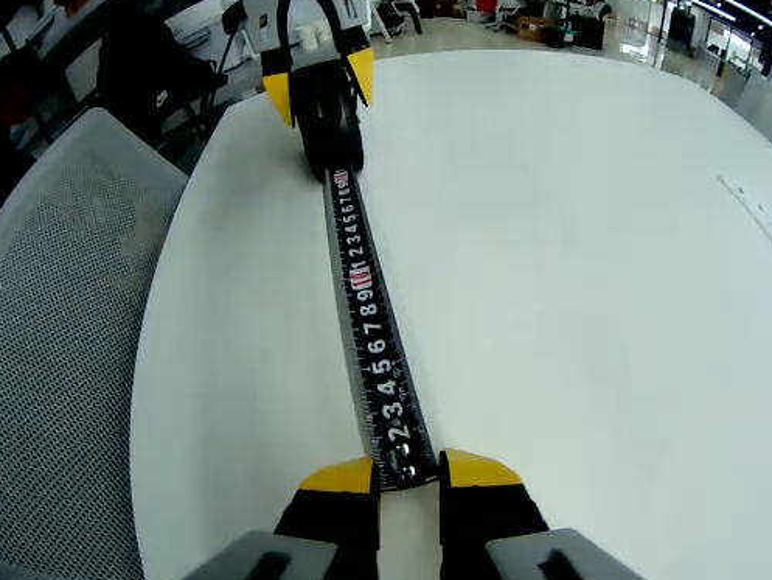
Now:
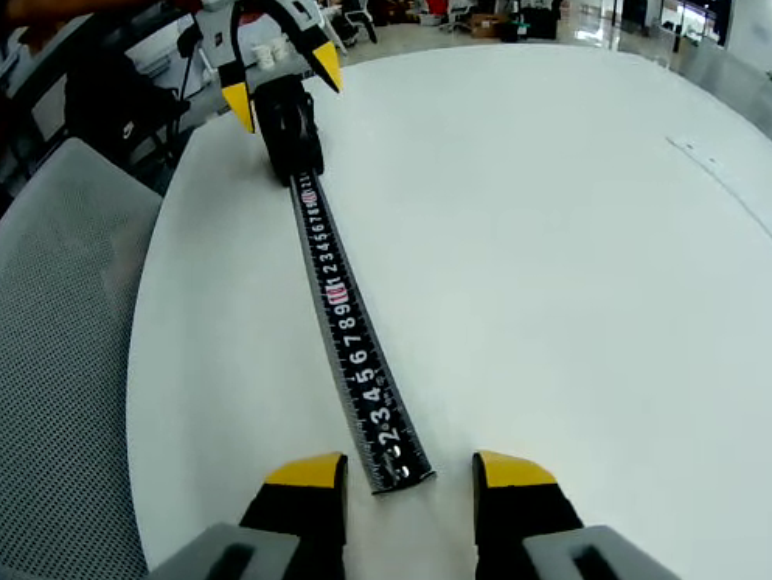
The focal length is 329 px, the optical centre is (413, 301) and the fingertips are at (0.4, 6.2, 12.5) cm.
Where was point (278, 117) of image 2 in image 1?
[316, 103]
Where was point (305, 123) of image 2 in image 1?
[345, 114]
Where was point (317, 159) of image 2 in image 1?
[357, 154]
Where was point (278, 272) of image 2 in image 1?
[302, 261]
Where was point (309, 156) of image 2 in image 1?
[348, 150]
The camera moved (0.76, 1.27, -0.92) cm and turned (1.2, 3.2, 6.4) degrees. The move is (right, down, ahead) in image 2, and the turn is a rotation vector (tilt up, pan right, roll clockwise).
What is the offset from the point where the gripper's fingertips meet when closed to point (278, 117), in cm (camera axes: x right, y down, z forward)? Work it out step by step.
Same point in image 1: (316, 103)
Lens distortion: too large to triangulate
Estimated depth ≈ 22.2 cm
Right of the camera ≈ -11.0 cm
Down from the camera ≈ -15.0 cm
Offset = (right, down, depth) − fingertips = (-11.0, -15.0, 22.2) − (0.4, 6.2, 12.5) = (-11.4, -21.2, 9.7) cm
Between the fingers? no
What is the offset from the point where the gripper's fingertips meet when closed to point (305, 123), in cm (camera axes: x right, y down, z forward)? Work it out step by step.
Same point in image 1: (345, 114)
Lens distortion: too large to triangulate
Estimated depth ≈ 23.0 cm
Right of the camera ≈ -8.8 cm
Down from the camera ≈ -14.5 cm
Offset = (right, down, depth) − fingertips = (-8.8, -14.5, 23.0) − (0.4, 6.2, 12.5) = (-9.2, -20.7, 10.5) cm
Between the fingers? no
